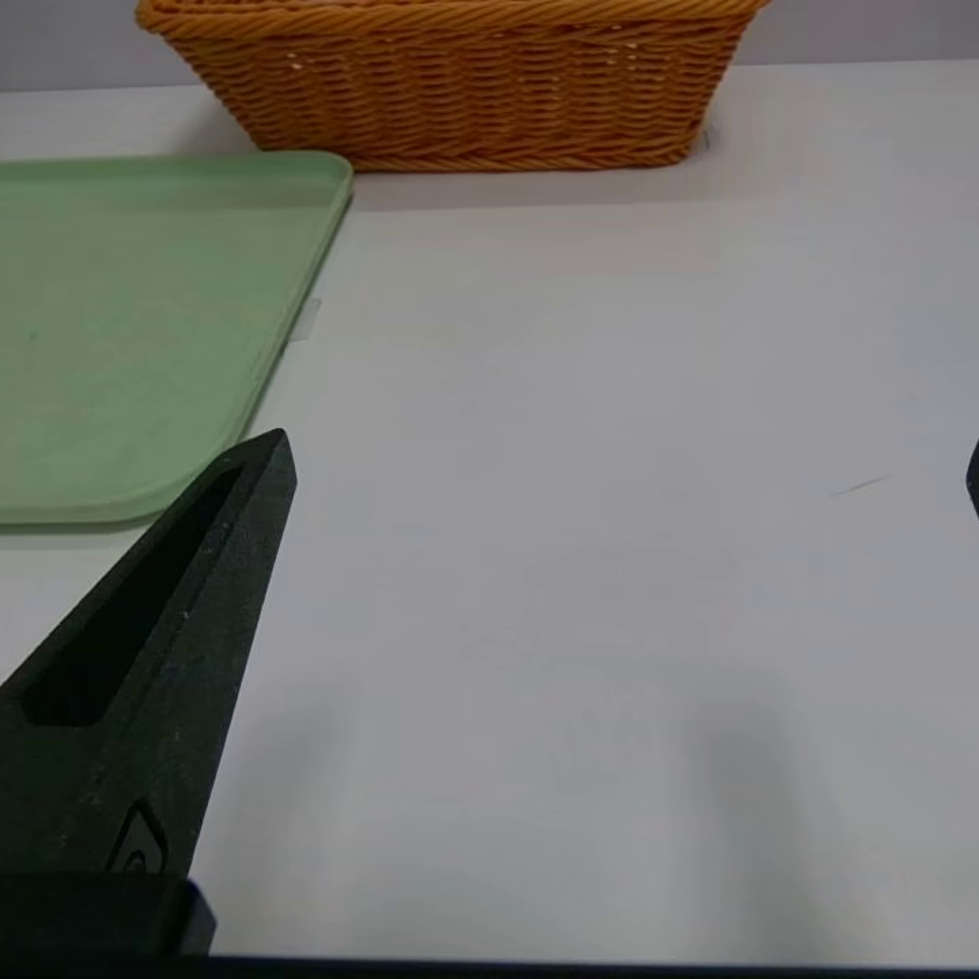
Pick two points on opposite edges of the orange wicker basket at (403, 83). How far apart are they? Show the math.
Actual size ~ 24.4 cm
Edges: (207, 85), (715, 85)
Apparent size = 715 - 207 = 508 px
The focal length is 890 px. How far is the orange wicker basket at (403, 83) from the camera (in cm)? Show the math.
Distance = focal length * actual size / apparent size = 890 * 24.4 / 508 = 42.7 cm
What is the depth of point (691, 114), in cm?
43.0
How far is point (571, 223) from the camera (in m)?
0.411
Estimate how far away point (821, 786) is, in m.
0.195
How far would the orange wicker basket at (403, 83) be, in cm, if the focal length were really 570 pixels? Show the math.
Distance = focal length * actual size / apparent size = 570 * 24.4 / 508 = 27.4 cm
